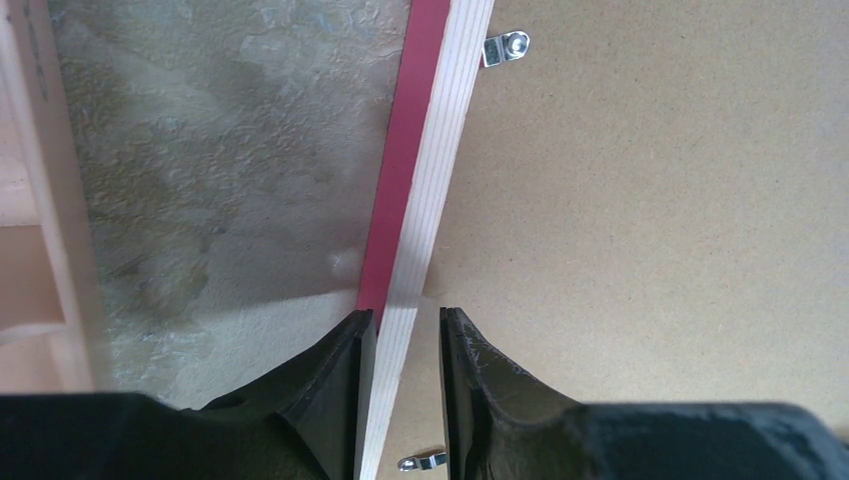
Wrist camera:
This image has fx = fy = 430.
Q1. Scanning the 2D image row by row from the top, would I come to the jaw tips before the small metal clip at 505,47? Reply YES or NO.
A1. NO.

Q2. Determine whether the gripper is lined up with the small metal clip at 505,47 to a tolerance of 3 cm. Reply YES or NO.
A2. NO.

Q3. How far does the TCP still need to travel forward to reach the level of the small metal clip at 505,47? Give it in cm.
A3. Approximately 5.4 cm.

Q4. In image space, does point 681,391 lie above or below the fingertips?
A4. Below.

